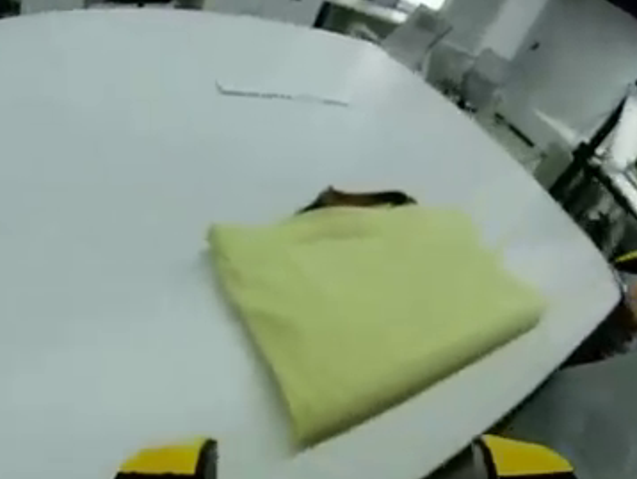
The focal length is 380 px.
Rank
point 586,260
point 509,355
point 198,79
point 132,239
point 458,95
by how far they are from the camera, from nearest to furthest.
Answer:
point 132,239 → point 509,355 → point 198,79 → point 586,260 → point 458,95

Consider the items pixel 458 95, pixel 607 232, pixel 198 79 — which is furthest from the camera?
pixel 458 95

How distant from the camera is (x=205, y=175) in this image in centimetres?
39.8

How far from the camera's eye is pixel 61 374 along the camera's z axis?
19.9cm

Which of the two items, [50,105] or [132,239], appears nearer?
[132,239]

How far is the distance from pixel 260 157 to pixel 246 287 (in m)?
0.217

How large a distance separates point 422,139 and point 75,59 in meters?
0.680

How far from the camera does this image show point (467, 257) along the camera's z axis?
1.413 ft

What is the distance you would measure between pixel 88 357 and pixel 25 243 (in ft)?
0.429

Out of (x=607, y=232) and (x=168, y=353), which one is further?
(x=607, y=232)

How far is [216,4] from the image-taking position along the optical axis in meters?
2.002

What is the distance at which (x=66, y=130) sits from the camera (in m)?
0.378

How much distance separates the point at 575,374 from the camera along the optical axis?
35.7 cm

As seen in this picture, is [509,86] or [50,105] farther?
[509,86]

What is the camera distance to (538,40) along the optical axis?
389.7 centimetres

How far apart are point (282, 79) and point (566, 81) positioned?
15.419 feet

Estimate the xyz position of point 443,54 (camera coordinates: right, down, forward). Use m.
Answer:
(1.103, -1.728, 3.039)

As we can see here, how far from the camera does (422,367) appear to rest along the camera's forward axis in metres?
0.296

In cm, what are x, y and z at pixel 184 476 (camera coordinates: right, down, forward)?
(-3.5, 5.8, 7.7)

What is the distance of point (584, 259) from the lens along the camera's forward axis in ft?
2.105

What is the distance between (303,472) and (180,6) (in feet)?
10.347

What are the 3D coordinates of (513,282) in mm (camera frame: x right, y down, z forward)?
(248, 50, 434)

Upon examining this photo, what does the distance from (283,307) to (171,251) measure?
0.362 ft
